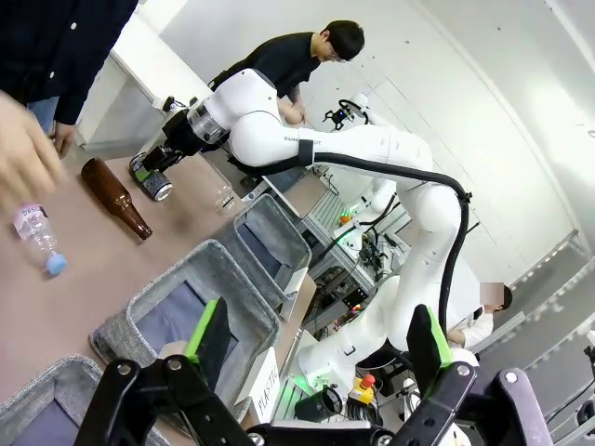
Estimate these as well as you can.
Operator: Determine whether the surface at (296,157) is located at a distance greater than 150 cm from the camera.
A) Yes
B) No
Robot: B) No
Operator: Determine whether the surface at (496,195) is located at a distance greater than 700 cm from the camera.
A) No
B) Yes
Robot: A) No
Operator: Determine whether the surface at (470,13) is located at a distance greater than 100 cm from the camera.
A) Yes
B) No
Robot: A) Yes
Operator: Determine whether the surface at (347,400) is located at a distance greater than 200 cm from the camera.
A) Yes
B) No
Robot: B) No
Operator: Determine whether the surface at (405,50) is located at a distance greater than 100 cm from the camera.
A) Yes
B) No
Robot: A) Yes
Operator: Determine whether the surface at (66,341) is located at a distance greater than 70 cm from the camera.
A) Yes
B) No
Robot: B) No
